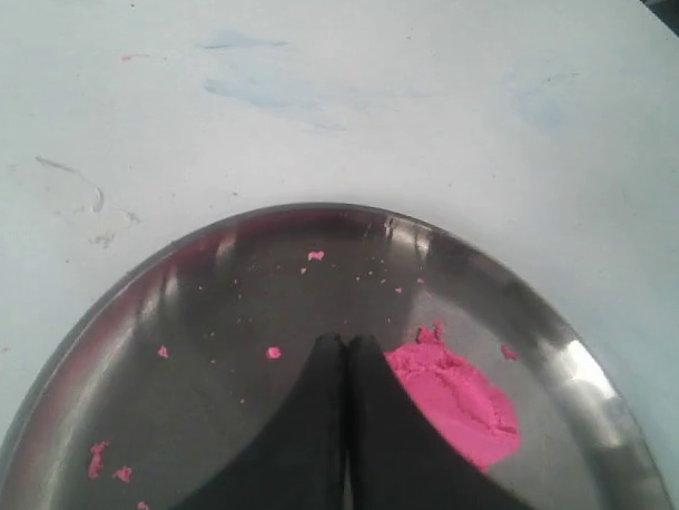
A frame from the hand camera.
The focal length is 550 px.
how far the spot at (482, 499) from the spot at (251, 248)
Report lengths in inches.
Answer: approx 7.3 in
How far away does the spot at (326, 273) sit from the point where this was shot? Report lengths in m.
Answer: Maybe 0.252 m.
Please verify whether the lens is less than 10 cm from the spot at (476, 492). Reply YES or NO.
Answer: YES
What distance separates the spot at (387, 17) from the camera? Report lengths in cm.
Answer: Somewhere near 39.2 cm.
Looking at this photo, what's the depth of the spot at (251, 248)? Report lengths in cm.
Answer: Roughly 23.8 cm.
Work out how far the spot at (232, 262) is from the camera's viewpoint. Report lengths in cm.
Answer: Depth: 23.3 cm.
